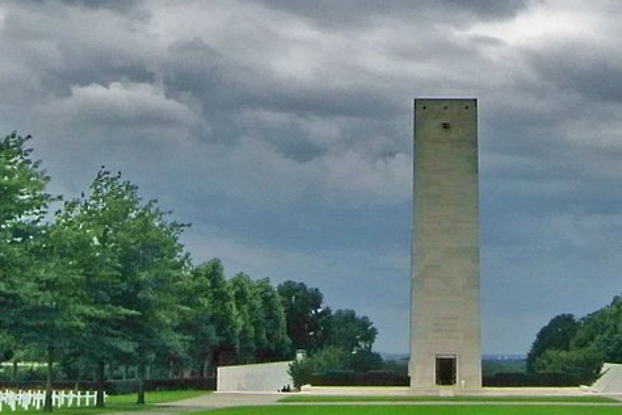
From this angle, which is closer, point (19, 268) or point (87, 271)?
point (19, 268)

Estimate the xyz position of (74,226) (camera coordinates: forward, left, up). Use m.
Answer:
(51.13, 9.09, -0.69)

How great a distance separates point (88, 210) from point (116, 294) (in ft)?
12.3

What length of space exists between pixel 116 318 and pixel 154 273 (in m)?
2.35

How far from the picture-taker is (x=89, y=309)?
46.0 m

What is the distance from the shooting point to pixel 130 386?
73.2 metres

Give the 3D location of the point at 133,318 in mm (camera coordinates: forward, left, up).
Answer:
(53417, 7107, -4432)

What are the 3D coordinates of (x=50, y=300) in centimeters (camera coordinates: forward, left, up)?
(4066, 789, -278)

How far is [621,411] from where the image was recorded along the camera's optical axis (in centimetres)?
4621

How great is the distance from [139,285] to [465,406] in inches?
565

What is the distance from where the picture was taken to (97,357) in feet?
170

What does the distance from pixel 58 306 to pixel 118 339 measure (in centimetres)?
710

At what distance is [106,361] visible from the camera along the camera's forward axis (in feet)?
174

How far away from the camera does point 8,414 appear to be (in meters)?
46.2

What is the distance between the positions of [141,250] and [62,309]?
8681mm

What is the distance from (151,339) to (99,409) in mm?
3391

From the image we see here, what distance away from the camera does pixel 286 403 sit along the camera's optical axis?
56540 millimetres

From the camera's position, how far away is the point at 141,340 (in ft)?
176

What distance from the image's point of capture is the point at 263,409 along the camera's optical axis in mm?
50909
